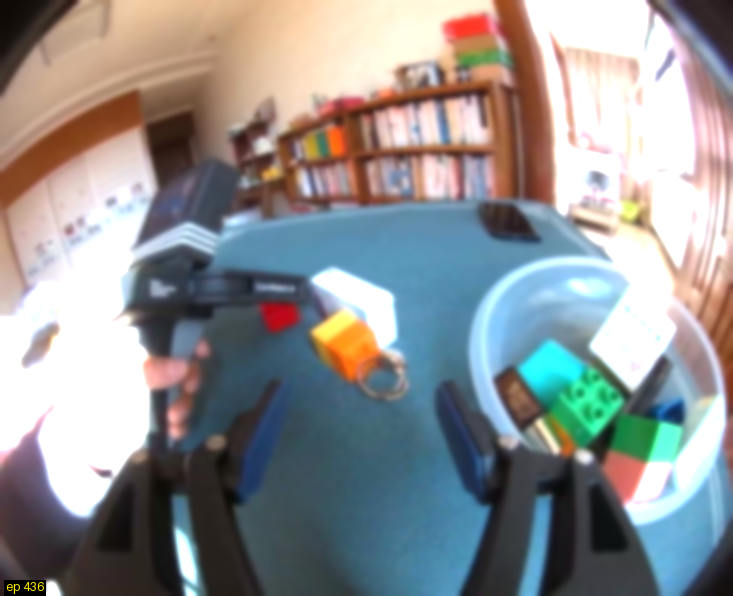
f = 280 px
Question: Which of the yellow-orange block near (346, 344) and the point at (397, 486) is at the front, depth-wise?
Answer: It's the point at (397, 486).

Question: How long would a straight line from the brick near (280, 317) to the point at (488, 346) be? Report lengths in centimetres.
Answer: Roughly 18.1 centimeters in a straight line.

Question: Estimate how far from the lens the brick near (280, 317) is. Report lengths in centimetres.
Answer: 25.5 centimeters from the camera.

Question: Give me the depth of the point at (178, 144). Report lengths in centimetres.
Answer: It's about 335.9 centimeters away.

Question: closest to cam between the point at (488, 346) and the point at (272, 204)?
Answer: The point at (488, 346) is nearer the lens.

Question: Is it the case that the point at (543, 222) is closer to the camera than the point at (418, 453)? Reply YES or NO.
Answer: NO

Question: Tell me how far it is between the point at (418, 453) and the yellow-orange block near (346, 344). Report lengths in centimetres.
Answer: My estimate is 8.5 centimeters.

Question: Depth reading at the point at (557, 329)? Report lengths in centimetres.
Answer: It's about 18.8 centimeters away.

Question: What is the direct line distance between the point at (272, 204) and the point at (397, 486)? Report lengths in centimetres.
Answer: Around 235.1 centimeters, point to point.

